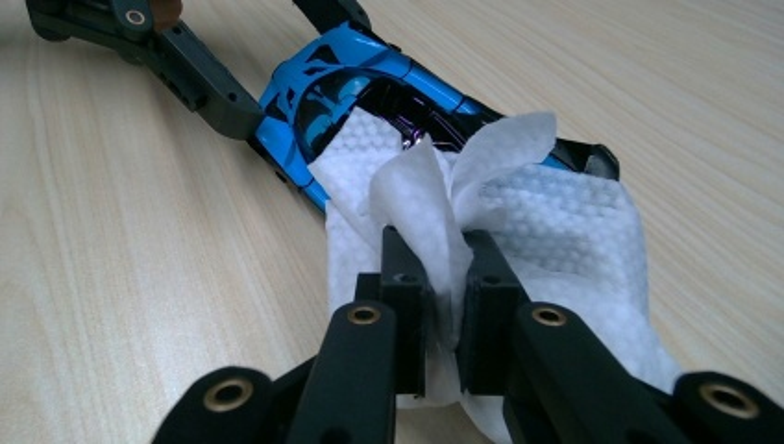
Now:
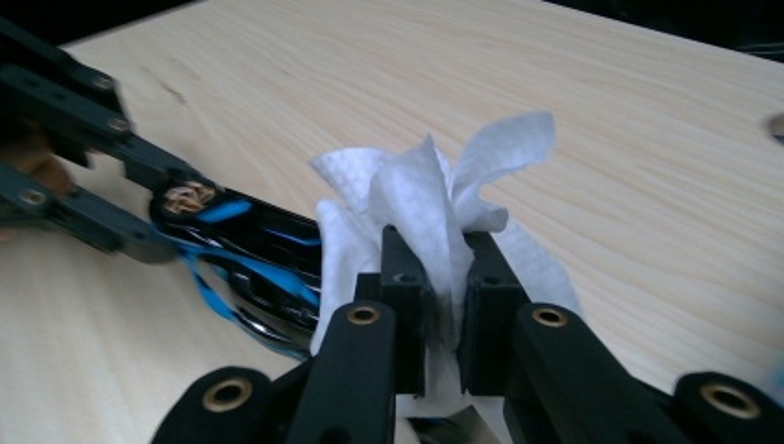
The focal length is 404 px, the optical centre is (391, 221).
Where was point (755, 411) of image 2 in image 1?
on the gripper
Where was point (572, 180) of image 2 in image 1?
[714, 124]
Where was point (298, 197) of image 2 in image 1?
hidden
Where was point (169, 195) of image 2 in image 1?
moved
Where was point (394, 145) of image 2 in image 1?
[522, 57]
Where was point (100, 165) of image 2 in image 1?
[218, 18]
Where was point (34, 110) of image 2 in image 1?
moved
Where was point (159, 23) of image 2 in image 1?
out of view
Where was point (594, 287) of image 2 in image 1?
[738, 221]
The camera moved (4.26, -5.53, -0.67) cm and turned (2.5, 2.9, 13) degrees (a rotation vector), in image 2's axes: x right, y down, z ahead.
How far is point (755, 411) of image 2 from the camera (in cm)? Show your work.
In image 1: it moves with the camera, so can't triangulate
Depth ~ 5.0 cm
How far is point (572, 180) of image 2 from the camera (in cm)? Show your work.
In image 1: (714, 124)
Lens distortion: small
Without the rotation = (714, 124) rotated by (-2.5, -2.9, -13) degrees = (652, 81)
Parallax in y = 81 - 180 = -99 px
Pixels from centre = 81 - 221 = -140 px
Depth = (focal length * move down - pixels from centre * move ahead) / parallax = (404 * (-5.53) - (-140) * (-0.67)) / (-99) = (-2234.12 - 93.8) / (-99) = -2327.92 / (-99) = 23.5 cm
